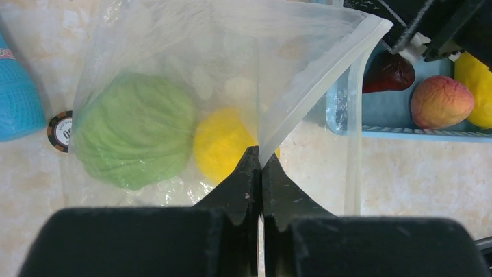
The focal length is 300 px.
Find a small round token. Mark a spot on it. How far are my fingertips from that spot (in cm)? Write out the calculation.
Where the fingertips would meet: pixel (260, 157), depth ≈ 14.9 cm
Small round token: pixel (61, 131), depth ≈ 27.5 cm
Forward = object depth - fingertip depth = 27.5 - 14.9 = 12.6 cm
Right of the fingertips ≈ -18.7 cm
Down from the fingertips ≈ -0.7 cm
Distance = √(forward² + right² + down²) = √(12.6² + (-18.7)² + (-0.7)²) = 22.6 cm
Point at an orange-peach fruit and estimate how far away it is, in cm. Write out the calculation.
Location: (442, 101)
Edges: (435, 76), (447, 126)
Size in pixels = √((447 - 435)² + (126 - 76)²) = 51 px
Real size ≈ 6.2 cm
Distance from the camera = focal length · real size / size in pixels = 300 · 6.2 / 51 = 36.5 cm
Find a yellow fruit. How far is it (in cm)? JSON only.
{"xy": [222, 142], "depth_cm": 24.1}
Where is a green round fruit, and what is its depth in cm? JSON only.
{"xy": [133, 129], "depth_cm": 24.0}
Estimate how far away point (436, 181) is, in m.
0.41
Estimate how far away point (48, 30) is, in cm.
27.2
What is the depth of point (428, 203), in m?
0.41
